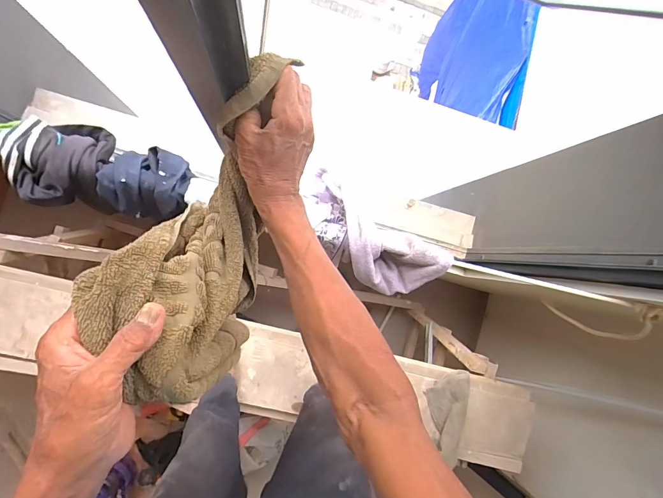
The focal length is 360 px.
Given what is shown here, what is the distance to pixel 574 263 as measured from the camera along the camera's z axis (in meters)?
0.830

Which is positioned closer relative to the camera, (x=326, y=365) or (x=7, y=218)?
(x=326, y=365)

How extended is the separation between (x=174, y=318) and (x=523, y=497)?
161.7 centimetres

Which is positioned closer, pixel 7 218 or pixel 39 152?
pixel 39 152

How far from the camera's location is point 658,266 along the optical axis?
62.3 cm

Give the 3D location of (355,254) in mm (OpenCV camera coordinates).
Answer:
(57, 13, 863)

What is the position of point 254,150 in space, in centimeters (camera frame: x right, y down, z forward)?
(-7.3, -9.4, 34.3)

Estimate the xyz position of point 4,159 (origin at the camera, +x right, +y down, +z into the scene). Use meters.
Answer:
(-0.693, -0.189, 0.767)

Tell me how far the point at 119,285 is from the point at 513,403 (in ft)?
4.353

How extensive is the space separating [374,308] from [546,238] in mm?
1243

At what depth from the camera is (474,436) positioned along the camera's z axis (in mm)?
1205

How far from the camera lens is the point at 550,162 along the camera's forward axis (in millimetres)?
1025

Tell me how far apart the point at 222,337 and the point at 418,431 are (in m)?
0.234

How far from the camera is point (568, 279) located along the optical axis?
2.794 feet

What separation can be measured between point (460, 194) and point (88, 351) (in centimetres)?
148.4

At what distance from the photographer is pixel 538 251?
95.4cm

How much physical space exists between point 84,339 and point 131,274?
5.4 cm

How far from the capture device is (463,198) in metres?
1.488

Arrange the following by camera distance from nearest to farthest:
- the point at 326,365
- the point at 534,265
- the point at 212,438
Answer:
the point at 326,365, the point at 212,438, the point at 534,265

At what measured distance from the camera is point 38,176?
2.675 feet

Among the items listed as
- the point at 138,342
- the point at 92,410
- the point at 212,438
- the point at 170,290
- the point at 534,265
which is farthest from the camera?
the point at 534,265

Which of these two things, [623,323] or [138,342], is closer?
[138,342]

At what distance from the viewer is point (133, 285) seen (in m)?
0.272
